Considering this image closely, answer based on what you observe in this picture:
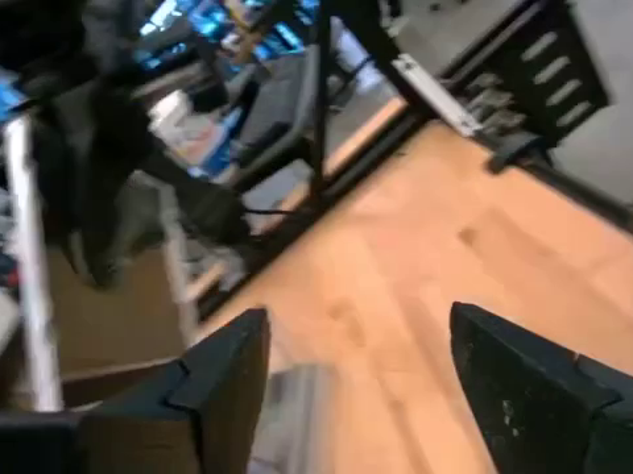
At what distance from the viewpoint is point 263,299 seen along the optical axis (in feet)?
2.153

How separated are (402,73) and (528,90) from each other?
0.654 feet

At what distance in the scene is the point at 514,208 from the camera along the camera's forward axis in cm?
42.1

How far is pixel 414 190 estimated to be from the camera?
565 millimetres

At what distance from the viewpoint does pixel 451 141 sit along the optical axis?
22.87 inches

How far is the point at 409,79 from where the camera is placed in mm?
598

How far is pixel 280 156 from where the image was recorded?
36.29 inches

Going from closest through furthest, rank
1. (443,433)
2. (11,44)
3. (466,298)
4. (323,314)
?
(11,44) < (443,433) < (466,298) < (323,314)

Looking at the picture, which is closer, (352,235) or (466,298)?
(466,298)

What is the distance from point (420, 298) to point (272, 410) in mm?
190

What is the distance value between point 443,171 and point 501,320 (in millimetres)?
481

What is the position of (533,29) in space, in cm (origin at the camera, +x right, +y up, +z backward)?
(30.7, 29.3, -60.0)

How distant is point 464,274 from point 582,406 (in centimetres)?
36.6

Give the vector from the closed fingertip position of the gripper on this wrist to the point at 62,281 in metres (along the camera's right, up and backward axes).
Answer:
(-0.145, -0.003, -0.117)

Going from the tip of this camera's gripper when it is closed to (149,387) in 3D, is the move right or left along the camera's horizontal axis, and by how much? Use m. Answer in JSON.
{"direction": "left", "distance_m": 0.036}

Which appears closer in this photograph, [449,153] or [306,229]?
[449,153]

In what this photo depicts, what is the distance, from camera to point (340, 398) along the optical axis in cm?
41.7

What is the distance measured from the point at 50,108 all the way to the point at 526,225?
38.6 cm

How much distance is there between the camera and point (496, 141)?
509mm

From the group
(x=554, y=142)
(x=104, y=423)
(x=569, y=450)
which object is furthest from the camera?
(x=554, y=142)

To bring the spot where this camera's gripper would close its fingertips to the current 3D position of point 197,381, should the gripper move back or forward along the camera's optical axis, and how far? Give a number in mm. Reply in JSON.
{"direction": "back", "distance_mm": 43}

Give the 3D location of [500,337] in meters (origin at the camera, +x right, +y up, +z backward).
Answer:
(0.036, -0.020, -0.083)

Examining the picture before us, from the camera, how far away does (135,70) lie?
9.76 inches

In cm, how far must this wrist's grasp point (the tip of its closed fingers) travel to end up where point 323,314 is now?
42.3

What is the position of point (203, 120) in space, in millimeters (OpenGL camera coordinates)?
(-249, 258, -945)

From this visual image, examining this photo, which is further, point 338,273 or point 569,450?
point 338,273

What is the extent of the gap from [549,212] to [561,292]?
0.298ft
